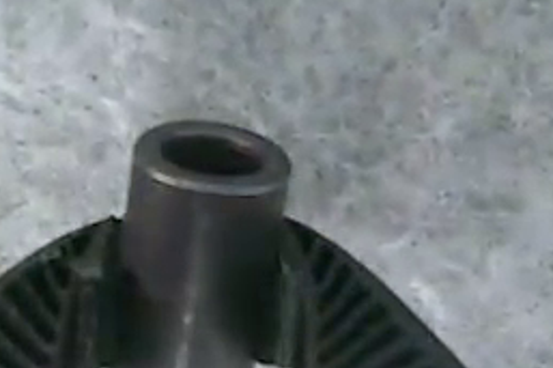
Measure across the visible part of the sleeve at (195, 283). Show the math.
Physical span ~ 2.0 cm
Edge pixels: (113, 274), (275, 293)
Span in pixels = sqrt((275 - 113)**2 + (293 - 274)**2) = 163 px
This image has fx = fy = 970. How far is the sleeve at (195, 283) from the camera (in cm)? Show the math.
Distance from the camera = focal length * physical span / span in pixels = 970 * 2.0 / 163 = 11.9 cm
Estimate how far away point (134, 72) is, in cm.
14.4
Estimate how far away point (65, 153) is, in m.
0.146
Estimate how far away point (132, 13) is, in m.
0.142
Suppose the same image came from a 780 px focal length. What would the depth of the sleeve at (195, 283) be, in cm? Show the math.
Distance from the camera = focal length * physical span / span in pixels = 780 * 2.0 / 163 = 9.6 cm
